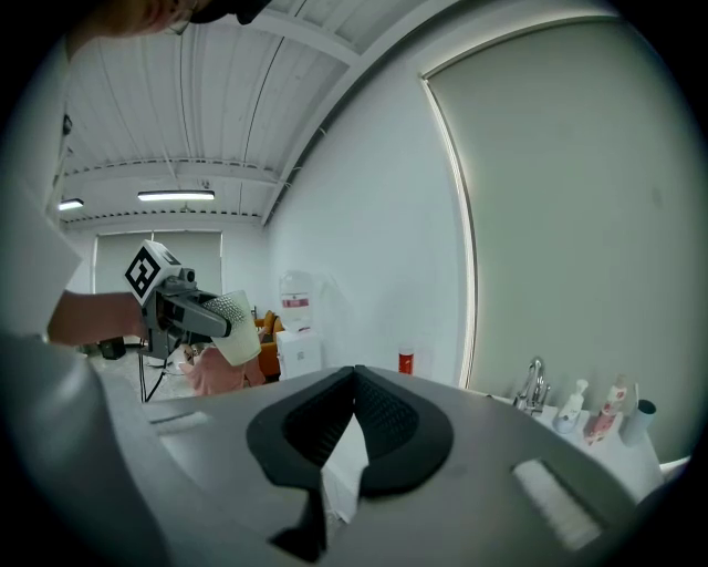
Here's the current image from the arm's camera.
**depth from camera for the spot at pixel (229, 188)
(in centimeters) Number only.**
229.9

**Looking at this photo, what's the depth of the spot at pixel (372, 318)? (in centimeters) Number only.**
93.2

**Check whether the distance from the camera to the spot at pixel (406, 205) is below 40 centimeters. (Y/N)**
N

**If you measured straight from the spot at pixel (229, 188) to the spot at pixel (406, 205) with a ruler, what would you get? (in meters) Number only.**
3.173

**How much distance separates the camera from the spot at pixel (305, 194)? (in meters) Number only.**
1.722

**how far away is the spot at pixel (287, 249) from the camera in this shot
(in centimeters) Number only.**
228.3

